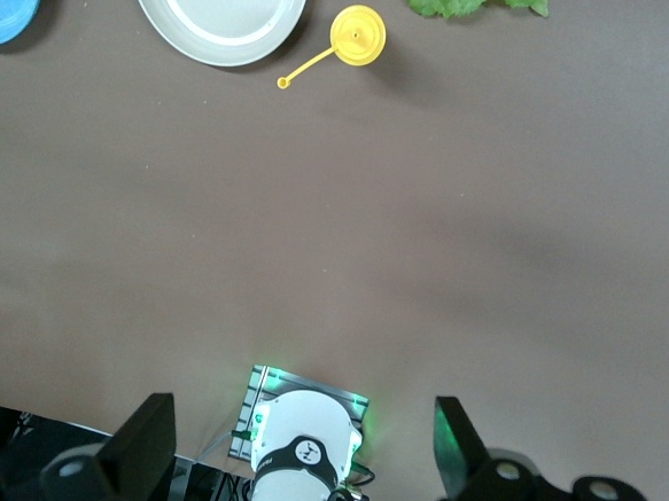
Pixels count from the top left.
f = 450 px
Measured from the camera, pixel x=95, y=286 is 27 inches away.
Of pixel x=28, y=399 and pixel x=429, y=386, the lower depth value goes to pixel x=429, y=386.
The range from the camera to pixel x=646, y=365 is 25 inches.
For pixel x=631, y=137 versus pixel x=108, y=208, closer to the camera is pixel x=631, y=137.
